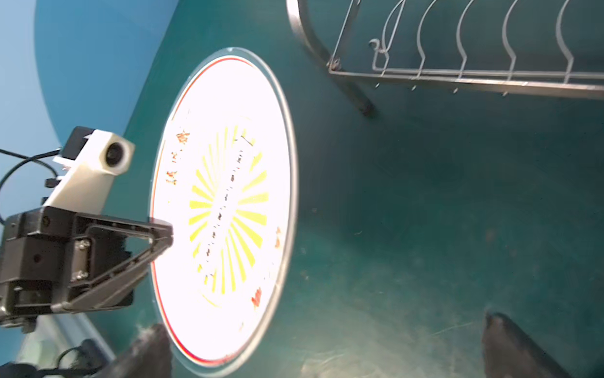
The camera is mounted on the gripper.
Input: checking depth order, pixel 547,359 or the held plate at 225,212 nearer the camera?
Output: The closer one is pixel 547,359.
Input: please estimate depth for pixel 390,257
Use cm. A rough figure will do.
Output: I'd say 29 cm.
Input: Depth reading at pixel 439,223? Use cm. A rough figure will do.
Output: 28 cm.
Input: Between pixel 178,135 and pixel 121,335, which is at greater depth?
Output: Pixel 121,335 is further.
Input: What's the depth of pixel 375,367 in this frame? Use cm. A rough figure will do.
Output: 28 cm.
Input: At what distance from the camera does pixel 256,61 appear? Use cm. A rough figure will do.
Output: Looks like 20 cm.
